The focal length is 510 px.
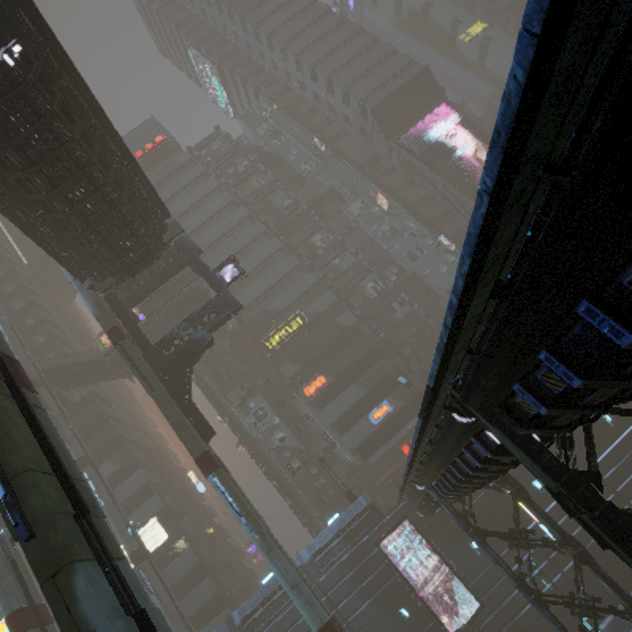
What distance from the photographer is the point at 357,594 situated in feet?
105

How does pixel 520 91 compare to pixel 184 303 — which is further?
pixel 184 303

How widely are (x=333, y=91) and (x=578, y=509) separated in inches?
2468

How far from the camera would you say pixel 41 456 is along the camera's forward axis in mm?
9389

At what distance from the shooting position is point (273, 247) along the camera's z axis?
54.8 metres

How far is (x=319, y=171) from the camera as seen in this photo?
62.0 meters

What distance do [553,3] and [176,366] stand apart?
26453 mm

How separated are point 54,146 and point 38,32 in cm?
372

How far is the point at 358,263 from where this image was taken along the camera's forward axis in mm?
56192

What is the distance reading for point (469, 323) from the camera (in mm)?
7049

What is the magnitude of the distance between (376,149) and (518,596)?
4998cm

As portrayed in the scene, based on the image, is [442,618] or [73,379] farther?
[73,379]

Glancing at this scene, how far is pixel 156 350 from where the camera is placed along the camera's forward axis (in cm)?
2777

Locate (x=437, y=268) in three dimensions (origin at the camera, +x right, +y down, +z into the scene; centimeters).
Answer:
(1275, -506, 5463)

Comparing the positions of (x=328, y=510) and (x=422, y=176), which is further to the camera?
(x=422, y=176)

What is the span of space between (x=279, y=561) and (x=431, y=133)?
64821mm

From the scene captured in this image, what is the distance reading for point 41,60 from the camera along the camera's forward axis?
55.9 feet

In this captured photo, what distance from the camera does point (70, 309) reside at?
72.7m

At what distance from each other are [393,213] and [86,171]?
4306 cm

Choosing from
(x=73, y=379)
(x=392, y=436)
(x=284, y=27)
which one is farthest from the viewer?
(x=284, y=27)

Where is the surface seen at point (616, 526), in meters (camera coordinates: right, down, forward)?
(4.71, 3.32, 8.26)

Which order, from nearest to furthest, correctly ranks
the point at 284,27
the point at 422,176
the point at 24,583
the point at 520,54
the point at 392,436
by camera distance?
the point at 520,54
the point at 24,583
the point at 392,436
the point at 422,176
the point at 284,27

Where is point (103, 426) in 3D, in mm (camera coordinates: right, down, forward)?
(-22541, 11685, 52269)
